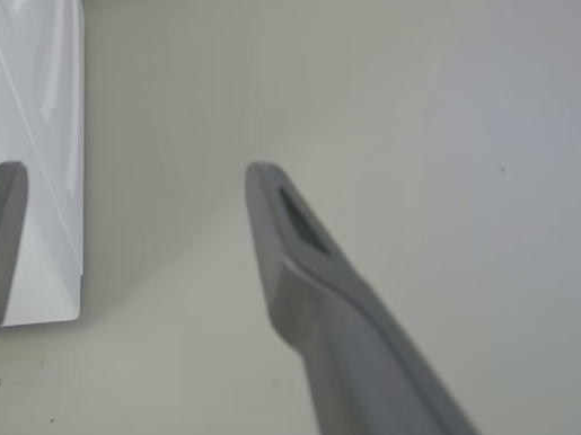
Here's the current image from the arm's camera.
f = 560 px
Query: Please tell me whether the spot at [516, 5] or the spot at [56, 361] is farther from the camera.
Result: The spot at [516, 5].
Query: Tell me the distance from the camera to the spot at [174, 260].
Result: Approximately 21.8 inches.
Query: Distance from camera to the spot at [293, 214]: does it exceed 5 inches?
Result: No.
